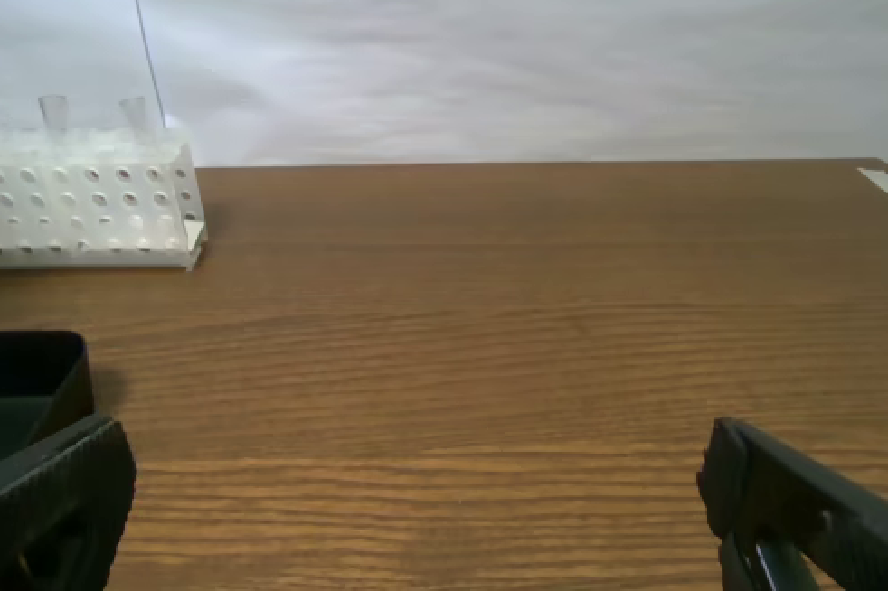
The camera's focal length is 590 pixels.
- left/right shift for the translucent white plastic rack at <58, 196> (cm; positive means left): +27.7
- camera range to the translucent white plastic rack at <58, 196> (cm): 41.9
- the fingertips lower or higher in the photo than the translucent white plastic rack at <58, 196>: lower
